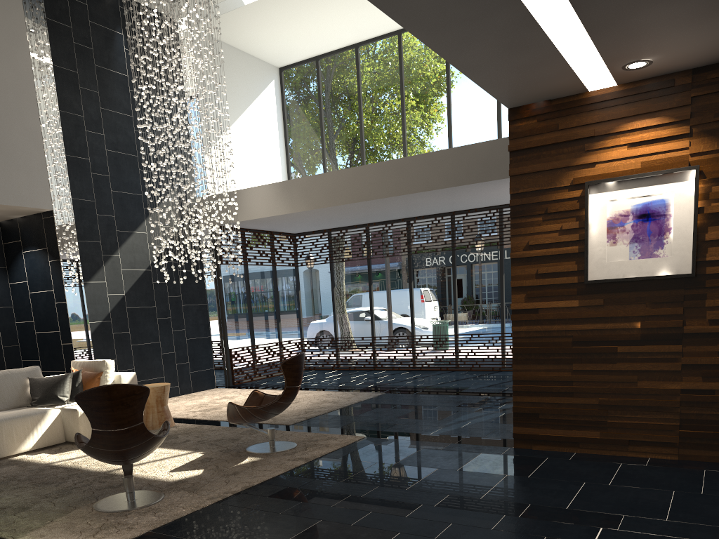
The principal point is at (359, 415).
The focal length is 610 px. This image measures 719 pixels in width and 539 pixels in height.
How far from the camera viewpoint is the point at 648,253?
4.52 meters

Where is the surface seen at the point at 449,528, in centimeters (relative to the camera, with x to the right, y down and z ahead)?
(53, 67, 360)

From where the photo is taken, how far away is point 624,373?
479 cm

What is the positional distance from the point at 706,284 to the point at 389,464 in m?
2.73

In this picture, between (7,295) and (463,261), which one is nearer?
(7,295)

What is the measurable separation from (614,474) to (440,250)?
23.6 feet

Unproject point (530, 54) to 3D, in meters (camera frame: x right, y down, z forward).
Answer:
(1.06, -2.24, 3.76)

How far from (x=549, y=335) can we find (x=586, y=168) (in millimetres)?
1300

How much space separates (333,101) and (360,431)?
785cm

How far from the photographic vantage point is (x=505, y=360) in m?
10.6

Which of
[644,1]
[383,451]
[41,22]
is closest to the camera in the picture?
[644,1]

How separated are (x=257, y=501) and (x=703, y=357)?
3.45 meters

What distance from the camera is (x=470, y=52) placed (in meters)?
3.68

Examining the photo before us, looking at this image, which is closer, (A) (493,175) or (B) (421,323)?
(A) (493,175)

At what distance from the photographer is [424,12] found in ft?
10.3

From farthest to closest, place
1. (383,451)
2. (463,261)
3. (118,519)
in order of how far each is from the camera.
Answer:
(463,261) → (383,451) → (118,519)

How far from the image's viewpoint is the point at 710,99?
4.17 m

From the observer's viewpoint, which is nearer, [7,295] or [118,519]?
[118,519]

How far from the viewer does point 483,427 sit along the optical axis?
629 centimetres

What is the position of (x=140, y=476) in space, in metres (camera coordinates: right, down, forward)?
(-1.86, 0.53, 5.15)

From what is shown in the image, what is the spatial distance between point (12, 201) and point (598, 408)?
729 centimetres

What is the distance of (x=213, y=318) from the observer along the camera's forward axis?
10.6 meters

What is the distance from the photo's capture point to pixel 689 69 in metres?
4.20
